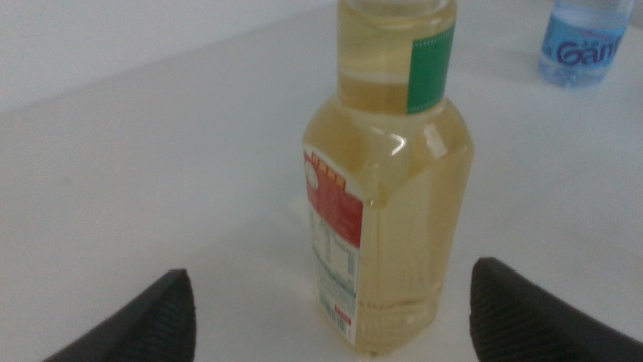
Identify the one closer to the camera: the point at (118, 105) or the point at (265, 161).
The point at (265, 161) is the nearer one.

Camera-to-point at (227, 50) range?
Looks like 21.4 in.

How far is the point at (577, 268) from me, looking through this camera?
The camera is 11.2 in from the point at (577, 268).

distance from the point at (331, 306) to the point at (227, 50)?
Somewhere around 15.4 in.

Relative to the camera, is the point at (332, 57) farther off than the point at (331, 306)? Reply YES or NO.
YES

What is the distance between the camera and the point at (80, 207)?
13.9 in.

